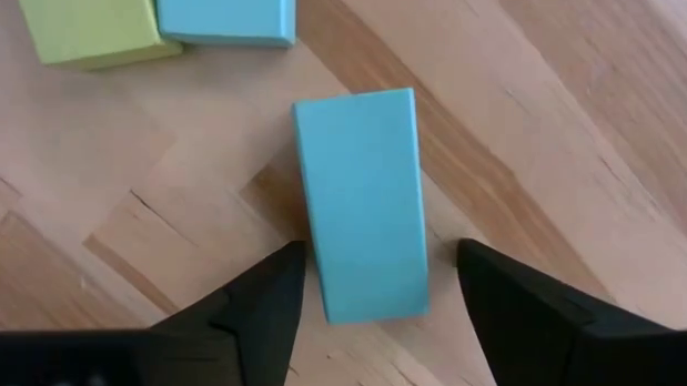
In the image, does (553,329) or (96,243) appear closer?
(553,329)

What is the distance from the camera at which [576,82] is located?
9.7cm

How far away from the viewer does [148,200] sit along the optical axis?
10.8 cm

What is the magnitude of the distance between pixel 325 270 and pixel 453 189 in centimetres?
4.4

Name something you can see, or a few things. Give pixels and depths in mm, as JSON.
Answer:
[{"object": "blue block", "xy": [362, 204], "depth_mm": 91}]

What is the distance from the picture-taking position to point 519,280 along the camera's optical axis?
0.076 m

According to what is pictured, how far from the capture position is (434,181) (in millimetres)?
105

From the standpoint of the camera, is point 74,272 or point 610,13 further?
point 74,272

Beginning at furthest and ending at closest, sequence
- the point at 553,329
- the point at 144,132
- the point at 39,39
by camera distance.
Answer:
the point at 144,132, the point at 39,39, the point at 553,329

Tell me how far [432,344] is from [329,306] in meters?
0.043

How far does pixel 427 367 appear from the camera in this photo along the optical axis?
0.395 feet

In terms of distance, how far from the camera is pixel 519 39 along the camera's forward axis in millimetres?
95

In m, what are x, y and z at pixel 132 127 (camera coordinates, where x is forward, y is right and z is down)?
(0.103, -0.060, -0.019)

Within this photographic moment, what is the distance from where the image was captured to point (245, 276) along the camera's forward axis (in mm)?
80

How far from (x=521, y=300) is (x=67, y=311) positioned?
0.136m

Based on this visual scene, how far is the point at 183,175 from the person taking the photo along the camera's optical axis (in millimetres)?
106

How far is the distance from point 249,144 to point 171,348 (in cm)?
7.1

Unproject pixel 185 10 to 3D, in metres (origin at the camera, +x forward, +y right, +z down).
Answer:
(0.081, -0.036, -0.041)
